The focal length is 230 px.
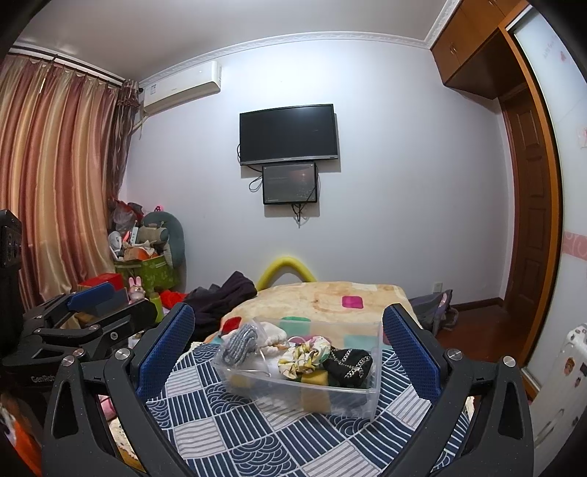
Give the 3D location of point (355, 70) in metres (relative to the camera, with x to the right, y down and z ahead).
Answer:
(0.555, -1.405, 1.388)

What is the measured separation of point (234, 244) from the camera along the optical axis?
1.782 metres

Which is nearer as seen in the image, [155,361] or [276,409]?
[155,361]

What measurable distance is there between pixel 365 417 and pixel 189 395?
0.295 meters

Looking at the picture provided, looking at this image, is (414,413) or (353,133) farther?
(353,133)

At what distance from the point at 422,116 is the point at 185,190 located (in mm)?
2078

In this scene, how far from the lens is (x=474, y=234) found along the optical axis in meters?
1.443

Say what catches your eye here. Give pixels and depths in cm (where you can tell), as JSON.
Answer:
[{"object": "patterned blanket", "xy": [330, 297], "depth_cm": 89.6}, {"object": "blue-and-white patterned cloth", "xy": [256, 429], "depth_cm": 24.6}, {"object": "clear plastic bin", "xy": [371, 397]}, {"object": "clear bag", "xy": [239, 343]}, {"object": "green box", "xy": [154, 271], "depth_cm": 153.0}, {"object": "yellow floral scrunchie", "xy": [302, 356], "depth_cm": 28.8}]

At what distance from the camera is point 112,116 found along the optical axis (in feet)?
4.681

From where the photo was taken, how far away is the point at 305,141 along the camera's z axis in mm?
1500

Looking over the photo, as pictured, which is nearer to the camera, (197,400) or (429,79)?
(197,400)

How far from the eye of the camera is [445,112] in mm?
1314

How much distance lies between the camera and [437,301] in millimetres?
1368

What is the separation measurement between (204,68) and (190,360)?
6.972ft

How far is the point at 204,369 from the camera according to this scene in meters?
0.384

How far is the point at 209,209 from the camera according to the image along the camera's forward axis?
176.9 cm

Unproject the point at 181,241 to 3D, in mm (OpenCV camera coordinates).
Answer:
(-878, -24, 1759)

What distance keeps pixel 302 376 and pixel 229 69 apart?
2218mm
